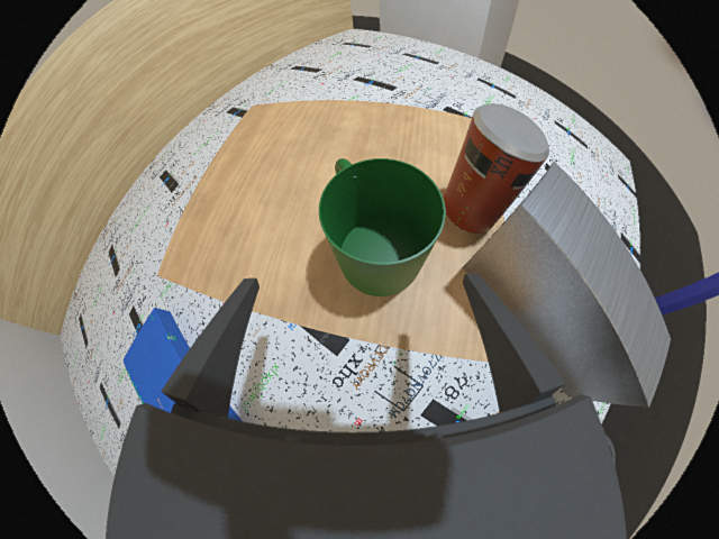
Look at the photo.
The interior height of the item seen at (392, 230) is 0.09 metres.
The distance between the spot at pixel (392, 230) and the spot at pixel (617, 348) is 0.23 metres.
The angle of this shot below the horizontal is 71 deg.
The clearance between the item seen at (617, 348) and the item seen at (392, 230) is 0.04 metres.
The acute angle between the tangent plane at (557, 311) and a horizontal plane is 90 deg.
